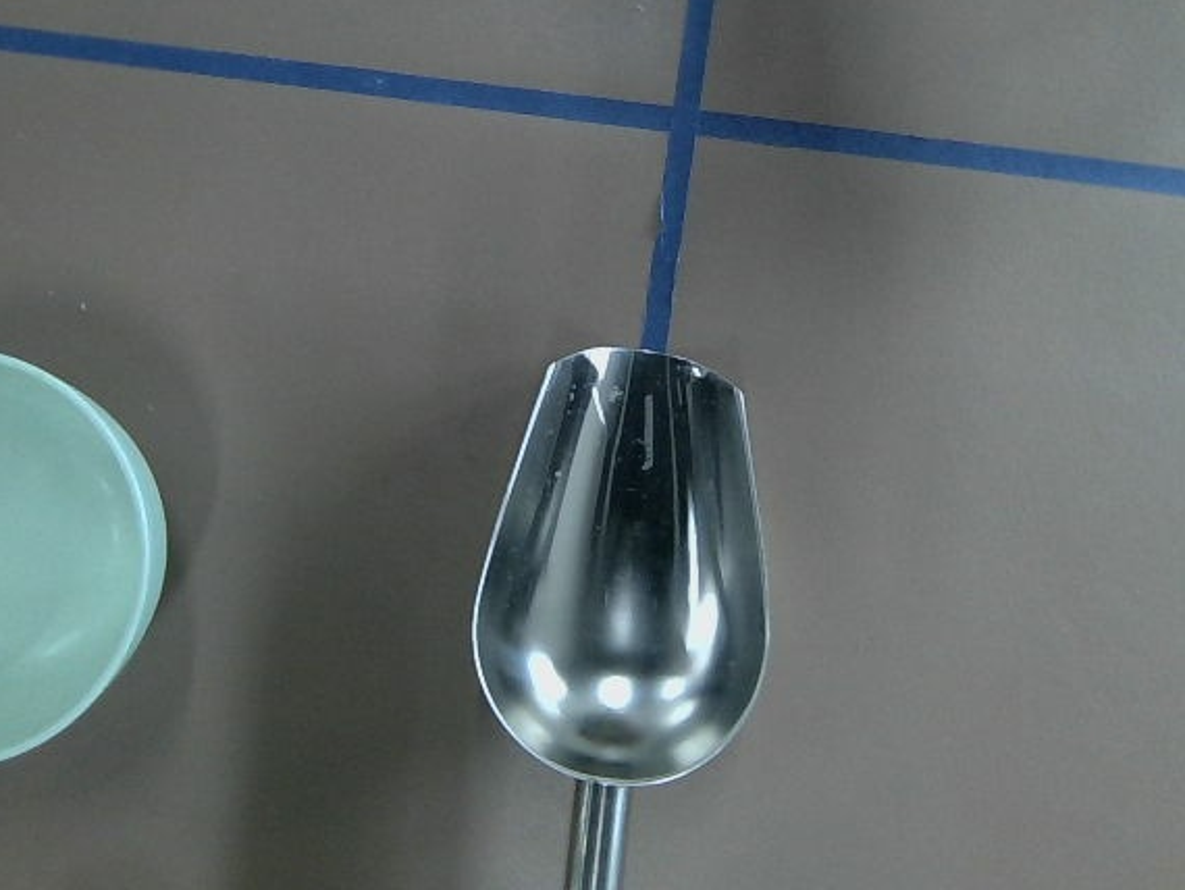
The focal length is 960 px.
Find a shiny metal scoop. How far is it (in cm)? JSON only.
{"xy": [620, 608], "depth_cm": 32.1}
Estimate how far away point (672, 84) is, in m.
0.366
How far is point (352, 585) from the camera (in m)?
0.359
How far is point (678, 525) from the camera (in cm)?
33.0
